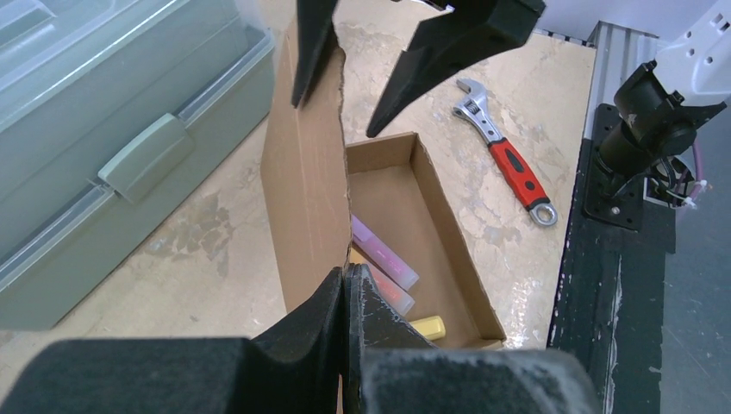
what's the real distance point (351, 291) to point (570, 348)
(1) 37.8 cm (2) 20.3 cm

1

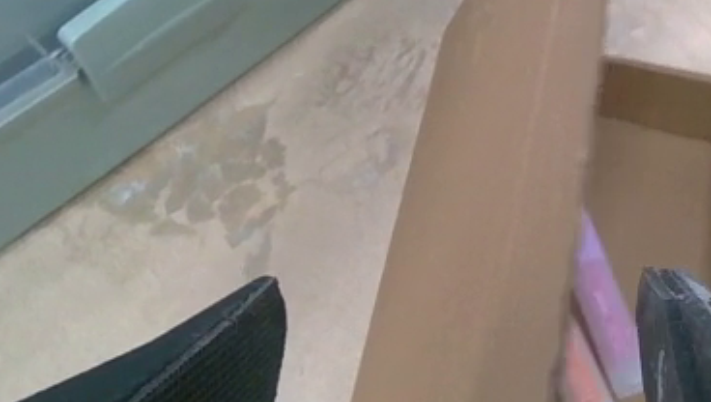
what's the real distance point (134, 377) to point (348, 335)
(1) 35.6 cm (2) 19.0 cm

1

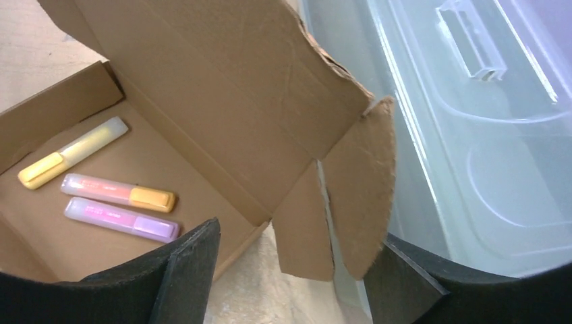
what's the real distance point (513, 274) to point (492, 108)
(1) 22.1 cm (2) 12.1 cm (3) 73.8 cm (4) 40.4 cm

2

